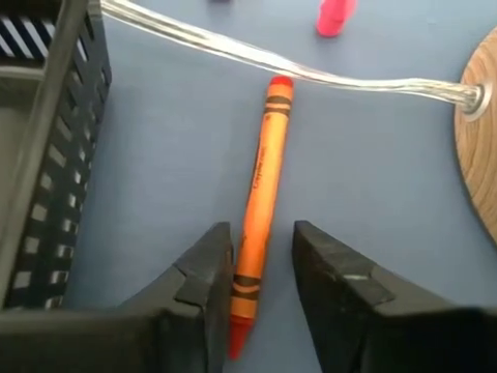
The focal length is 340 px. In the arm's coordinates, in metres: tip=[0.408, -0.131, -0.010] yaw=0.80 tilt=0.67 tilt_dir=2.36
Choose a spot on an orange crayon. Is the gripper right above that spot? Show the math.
Orange crayon: at (259, 218)
Spot straight below the gripper: (258, 242)
Gap right in the picture: about -0.001 m
Gap up in the picture: about 0.006 m
Picture right, in the arm's axes = (cos(yaw), sin(yaw)) = (cos(0.80), sin(0.80)) = (0.697, 0.717)
Picture up, in the arm's axes = (-sin(yaw), cos(yaw)) = (-0.717, 0.697)
Move = gap right * picture right + gap up * picture up = -0.001 * (0.697, 0.717) + 0.006 * (-0.717, 0.697) = (-0.005, 0.003) m
New position = tip + move = (0.408, -0.131) + (-0.005, 0.003) = (0.403, -0.128) m
Distance to move = sqrt((-0.005)^2 + 0.003^2) = 0.006 m
Lined up (within 0.02 m)? 0.006 < 0.02, so yes
